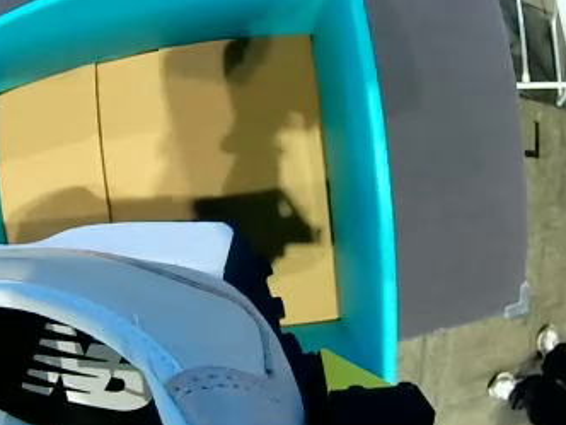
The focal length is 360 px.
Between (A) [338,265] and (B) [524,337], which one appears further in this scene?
(B) [524,337]

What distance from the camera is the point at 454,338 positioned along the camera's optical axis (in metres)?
1.255

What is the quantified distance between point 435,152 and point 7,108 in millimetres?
466

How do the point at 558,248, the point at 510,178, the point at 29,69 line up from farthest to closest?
the point at 558,248 → the point at 510,178 → the point at 29,69

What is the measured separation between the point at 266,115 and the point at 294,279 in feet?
0.510

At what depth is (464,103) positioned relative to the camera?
0.336 metres

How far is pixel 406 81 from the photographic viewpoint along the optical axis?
0.330m

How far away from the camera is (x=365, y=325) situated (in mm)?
254

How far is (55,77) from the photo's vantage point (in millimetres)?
302

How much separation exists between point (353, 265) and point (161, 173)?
0.192m

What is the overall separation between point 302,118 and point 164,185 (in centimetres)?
14.2

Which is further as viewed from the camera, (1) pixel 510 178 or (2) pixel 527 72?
(2) pixel 527 72

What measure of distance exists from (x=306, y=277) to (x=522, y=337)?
150.3 cm

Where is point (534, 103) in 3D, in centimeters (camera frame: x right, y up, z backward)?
(101.6, 44.5, -115.5)

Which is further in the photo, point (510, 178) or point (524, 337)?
point (524, 337)

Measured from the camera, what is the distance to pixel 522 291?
0.375 m

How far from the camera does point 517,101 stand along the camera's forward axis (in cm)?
34.0

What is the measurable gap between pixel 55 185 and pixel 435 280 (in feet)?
1.353

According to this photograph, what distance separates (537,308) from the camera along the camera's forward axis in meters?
1.280

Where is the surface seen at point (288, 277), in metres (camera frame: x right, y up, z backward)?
(0.006, -0.062, -0.339)

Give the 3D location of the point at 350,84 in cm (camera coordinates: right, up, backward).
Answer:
(4.3, 8.2, -21.9)

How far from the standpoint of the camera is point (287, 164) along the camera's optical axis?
1.078 ft

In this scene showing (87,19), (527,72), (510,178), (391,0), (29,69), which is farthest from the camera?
(527,72)
